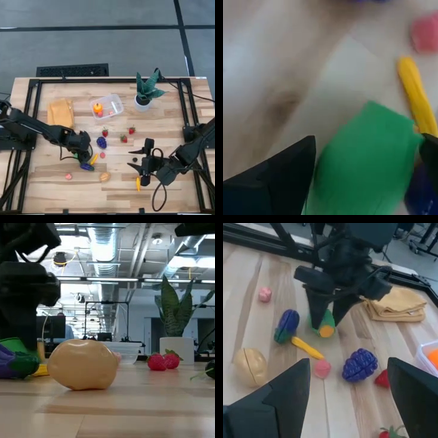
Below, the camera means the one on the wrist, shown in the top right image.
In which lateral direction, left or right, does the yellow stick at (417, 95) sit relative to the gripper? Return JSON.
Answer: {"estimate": "right"}
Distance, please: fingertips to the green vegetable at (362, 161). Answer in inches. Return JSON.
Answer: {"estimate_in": 0.8}
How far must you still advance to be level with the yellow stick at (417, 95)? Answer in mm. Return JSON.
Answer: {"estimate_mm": 31}
